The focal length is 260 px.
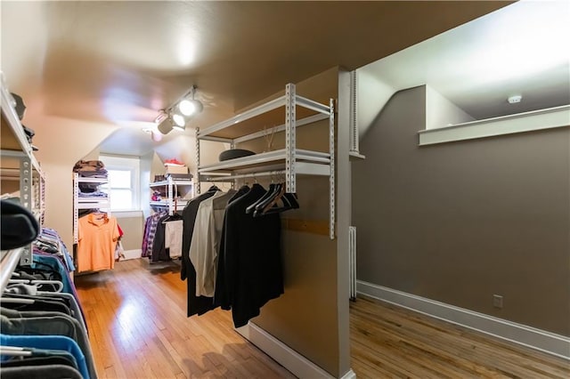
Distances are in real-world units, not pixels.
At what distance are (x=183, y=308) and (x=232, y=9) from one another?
3154mm

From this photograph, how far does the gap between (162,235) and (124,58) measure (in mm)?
3481

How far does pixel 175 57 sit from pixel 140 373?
7.62 ft

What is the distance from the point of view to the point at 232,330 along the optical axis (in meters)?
2.68

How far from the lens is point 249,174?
201 cm

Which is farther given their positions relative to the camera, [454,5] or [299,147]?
[299,147]

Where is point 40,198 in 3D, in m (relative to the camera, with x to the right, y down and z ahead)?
(-2.22, 0.08, 2.38)

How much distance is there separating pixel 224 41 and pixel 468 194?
270 cm

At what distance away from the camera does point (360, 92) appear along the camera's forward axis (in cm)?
279

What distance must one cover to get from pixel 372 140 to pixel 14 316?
342cm

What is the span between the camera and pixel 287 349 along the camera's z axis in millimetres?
2080

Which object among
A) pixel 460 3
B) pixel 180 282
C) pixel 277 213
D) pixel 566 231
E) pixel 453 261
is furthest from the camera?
pixel 180 282

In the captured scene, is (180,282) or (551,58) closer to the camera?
(551,58)

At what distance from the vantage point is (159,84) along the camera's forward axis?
2021mm

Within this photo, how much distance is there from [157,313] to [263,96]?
8.87 feet

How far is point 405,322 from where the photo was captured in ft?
9.14

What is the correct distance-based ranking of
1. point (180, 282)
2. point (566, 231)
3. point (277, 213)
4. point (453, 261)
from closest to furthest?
point (277, 213) < point (566, 231) < point (453, 261) < point (180, 282)

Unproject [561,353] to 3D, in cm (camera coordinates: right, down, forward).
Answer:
(231, 137, 220)

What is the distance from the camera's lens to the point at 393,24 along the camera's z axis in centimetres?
131

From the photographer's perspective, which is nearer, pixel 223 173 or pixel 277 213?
pixel 277 213

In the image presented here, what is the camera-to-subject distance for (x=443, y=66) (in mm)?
2488

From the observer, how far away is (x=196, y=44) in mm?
1497

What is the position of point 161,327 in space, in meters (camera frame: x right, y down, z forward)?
(-1.27, 1.43, 2.71)
